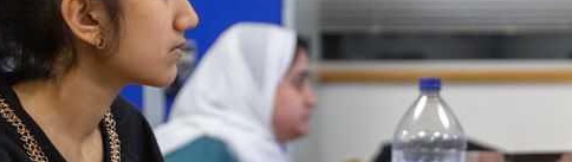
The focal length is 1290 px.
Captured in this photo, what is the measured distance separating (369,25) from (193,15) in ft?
9.03

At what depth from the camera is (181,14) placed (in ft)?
4.07

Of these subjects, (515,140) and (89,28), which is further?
(515,140)

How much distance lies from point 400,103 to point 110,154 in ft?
8.80

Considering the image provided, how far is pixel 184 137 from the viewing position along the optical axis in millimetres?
2762

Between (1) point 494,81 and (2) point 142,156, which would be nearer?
(2) point 142,156

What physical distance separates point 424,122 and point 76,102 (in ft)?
3.58

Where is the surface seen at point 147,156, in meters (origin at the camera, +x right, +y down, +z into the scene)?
(-0.15, 0.08, 1.41)

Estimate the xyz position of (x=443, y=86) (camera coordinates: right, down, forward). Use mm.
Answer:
(480, 18, 3910)

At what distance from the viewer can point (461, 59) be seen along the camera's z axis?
3.99 meters

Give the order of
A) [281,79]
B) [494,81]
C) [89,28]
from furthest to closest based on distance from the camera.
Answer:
[494,81]
[281,79]
[89,28]

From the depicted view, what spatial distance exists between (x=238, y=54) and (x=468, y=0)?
1227 mm

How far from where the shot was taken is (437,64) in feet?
13.0

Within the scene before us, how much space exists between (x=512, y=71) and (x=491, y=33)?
0.49ft

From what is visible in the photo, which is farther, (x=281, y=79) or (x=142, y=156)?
(x=281, y=79)

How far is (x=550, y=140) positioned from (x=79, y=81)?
9.34ft

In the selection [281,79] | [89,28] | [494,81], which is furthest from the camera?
[494,81]

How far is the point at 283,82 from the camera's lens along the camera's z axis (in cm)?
297

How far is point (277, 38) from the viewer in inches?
118

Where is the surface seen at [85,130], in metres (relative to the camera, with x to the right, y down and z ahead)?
(-0.19, 0.05, 1.27)

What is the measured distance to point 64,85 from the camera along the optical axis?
1.24 metres

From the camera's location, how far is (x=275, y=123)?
2991mm

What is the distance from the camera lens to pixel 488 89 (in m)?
3.93
